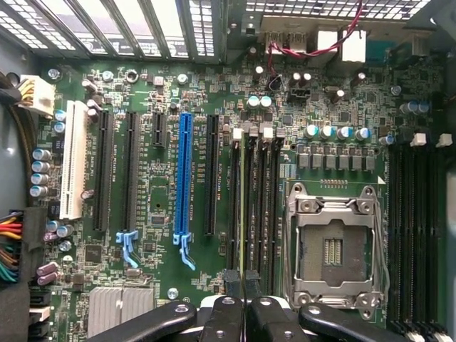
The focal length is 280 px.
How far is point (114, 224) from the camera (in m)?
0.215
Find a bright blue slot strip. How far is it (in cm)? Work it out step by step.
Position in the image: (181, 238)
Edge pixels: (182, 113), (184, 263)
Size in pixels = sqrt((184 - 182)^2 + (263 - 113)^2) = 150 px
Physical size ≈ 11.0 cm
Distance = focal length * physical size / size in pixels = 280 * 11.0 / 150 = 20.5 cm
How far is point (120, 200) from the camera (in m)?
0.216
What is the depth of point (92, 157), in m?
0.217
